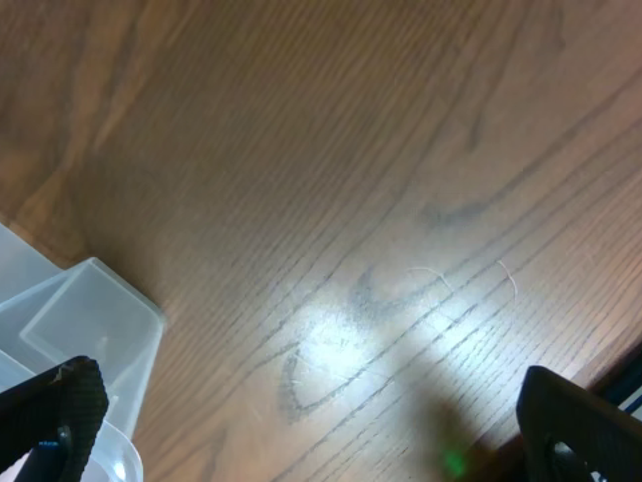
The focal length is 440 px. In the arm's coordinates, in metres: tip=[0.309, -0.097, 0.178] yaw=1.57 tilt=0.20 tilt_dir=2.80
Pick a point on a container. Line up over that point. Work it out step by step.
Container: pixel (4, 313)
Spot straight below the gripper: (287, 223)
Offset right in the picture ≈ -0.185 m
Offset up in the picture ≈ -0.059 m
Picture right, in the arm's axes = (cos(yaw), sin(yaw)) = (cos(1.57), sin(1.57)) = (0.001, 1.000)
Picture up, in the arm's axes = (-sin(yaw), cos(yaw)) = (-1.000, 0.001)
Move = offset right · picture right + offset up · picture up = -0.185 · (0.001, 1.000) + (-0.059) · (-1.000, 0.001) = (0.059, -0.185) m
Goal = tip + move = (0.309, -0.097) + (0.059, -0.185) = (0.368, -0.282) m
Length of the move = √(0.059² + (-0.185)²) = 0.194 m
Lined up to begin with (within 0.02 m)? 0.194 ≥ 0.02, so no
